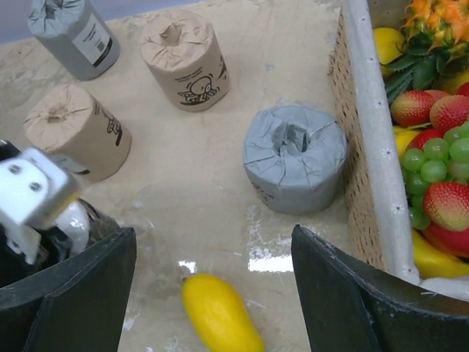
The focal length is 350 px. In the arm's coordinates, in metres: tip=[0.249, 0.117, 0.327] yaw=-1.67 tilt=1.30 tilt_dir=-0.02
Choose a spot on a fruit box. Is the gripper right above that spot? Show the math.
Fruit box: at (375, 3)
Going straight down, the gripper lands at: (277, 305)
Error right in the image ≈ 0.150 m
Error up in the image ≈ 0.325 m
Image right, in the arm's axes = (cos(yaw), sin(yaw)) = (cos(-1.67), sin(-1.67)) = (-0.099, -0.995)
Image up, in the arm's axes = (-sin(yaw), cos(yaw)) = (0.995, -0.099)
Move = error right × image right + error up × image up = 0.150 × (-0.099, -0.995) + 0.325 × (0.995, -0.099) = (0.309, -0.181) m
Goal = tip + move = (0.249, 0.117) + (0.309, -0.181) = (0.558, -0.064) m
Distance to move = √(0.309² + (-0.181)²) = 0.358 m
Lined up (within 0.02 m)? 0.358 ≥ 0.02, so no
